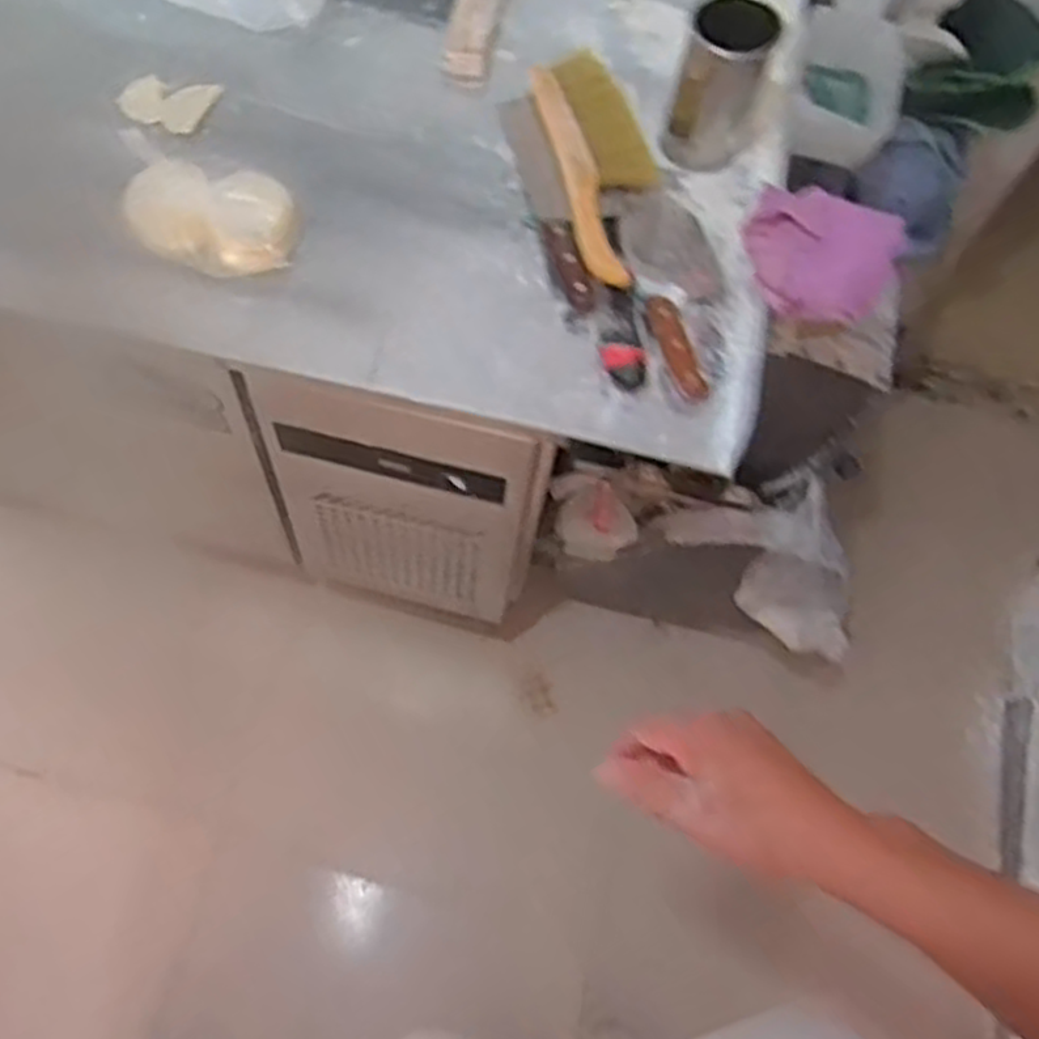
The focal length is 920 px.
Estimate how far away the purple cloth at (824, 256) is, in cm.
85.5
